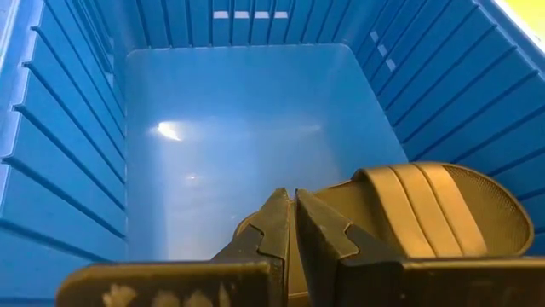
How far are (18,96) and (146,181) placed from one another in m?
0.191

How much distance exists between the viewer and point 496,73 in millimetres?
287

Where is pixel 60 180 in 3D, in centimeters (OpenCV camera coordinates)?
(-13.7, 1.9, 17.9)

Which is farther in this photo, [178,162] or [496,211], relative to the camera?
[178,162]

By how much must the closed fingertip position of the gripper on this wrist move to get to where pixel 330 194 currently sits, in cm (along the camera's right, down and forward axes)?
(4.7, 2.4, 16.3)

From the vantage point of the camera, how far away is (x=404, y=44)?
0.400 meters

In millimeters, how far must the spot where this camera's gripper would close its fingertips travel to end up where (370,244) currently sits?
47

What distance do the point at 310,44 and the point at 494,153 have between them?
33.2cm

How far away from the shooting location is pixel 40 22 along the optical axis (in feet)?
0.597

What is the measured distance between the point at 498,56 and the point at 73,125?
39.9cm

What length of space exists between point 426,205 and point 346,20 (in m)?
0.365

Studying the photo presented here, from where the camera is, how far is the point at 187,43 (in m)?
0.440

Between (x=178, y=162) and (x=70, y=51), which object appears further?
(x=178, y=162)

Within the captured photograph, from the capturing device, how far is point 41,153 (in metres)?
0.162

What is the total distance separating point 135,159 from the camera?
340 mm

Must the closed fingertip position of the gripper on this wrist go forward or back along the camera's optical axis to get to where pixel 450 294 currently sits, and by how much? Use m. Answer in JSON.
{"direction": "back", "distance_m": 0.072}

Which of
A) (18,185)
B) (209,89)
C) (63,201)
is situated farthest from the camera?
(209,89)

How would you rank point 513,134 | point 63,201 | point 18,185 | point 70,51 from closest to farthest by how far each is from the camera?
point 18,185
point 63,201
point 70,51
point 513,134

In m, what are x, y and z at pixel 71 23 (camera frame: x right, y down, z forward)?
(-0.169, -0.108, 0.233)

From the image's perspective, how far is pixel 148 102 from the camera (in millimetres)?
383

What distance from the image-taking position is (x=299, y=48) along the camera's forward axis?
495mm

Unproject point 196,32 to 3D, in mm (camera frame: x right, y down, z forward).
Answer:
(-116, -183, 427)

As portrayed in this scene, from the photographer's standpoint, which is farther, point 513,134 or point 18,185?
point 513,134

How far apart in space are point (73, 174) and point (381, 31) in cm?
45.1

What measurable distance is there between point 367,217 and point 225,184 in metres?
0.174

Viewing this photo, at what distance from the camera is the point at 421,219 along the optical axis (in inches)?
8.87

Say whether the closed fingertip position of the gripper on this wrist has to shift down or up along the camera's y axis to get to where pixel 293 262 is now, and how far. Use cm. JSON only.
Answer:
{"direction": "down", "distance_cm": 8.1}
